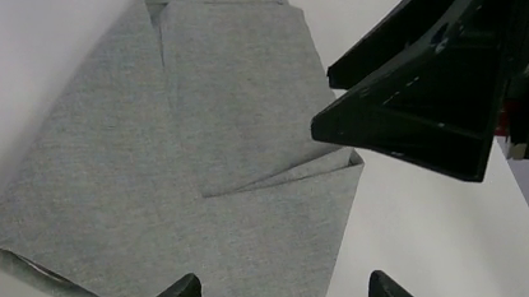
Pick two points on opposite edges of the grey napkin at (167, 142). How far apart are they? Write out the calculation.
Actual size ≈ 23.9 cm
Edge pixels: (63, 93), (344, 225)
Size in the image = sqrt((344 - 63)^2 + (225 - 93)^2) = 310 px
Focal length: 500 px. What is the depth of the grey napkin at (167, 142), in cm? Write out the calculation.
Distance from the camera = focal length * actual size / size in the image = 500 * 23.9 / 310 = 38.5 cm
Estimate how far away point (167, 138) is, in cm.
36.6
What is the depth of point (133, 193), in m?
0.34
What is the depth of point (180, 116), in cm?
38.0
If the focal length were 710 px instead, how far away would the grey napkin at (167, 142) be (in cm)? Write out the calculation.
Distance from the camera = focal length * actual size / size in the image = 710 * 23.9 / 310 = 54.7 cm
